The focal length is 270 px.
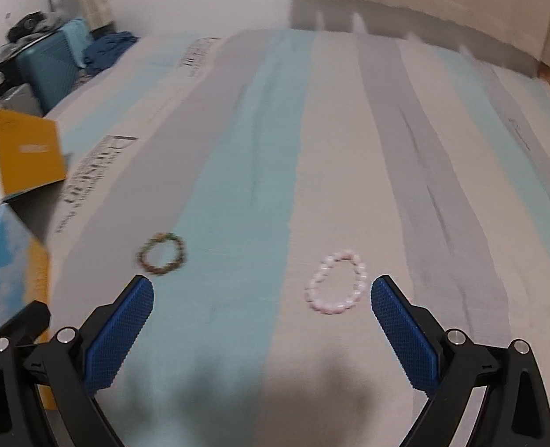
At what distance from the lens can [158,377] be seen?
217 mm

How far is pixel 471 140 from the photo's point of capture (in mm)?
458

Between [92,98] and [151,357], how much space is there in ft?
2.60

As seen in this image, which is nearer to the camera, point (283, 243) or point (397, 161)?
point (283, 243)

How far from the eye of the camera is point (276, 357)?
0.23 metres

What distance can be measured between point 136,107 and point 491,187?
793 millimetres

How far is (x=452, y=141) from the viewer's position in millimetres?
453

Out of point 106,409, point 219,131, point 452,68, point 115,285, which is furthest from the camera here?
point 452,68

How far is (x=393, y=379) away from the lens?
21.0 centimetres

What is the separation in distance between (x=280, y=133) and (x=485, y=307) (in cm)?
42.0

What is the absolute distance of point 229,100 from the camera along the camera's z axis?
549mm

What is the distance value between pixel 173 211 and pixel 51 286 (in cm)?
20.9

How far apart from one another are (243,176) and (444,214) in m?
0.30

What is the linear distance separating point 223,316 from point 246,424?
0.11m

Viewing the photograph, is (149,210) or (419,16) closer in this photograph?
(149,210)

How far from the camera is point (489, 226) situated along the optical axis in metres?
0.32

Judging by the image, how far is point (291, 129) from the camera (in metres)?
0.47

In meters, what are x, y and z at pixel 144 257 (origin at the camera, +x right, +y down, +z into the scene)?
(-0.157, 0.043, 0.298)

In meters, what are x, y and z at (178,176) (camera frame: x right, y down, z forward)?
(-0.148, -0.071, 0.394)

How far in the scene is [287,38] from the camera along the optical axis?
2.517 feet

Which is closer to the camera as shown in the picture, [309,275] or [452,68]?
[309,275]

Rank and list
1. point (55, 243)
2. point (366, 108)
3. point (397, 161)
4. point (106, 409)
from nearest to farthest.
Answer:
point (106, 409), point (55, 243), point (397, 161), point (366, 108)

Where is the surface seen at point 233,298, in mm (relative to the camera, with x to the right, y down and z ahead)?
(-42, 78, 271)
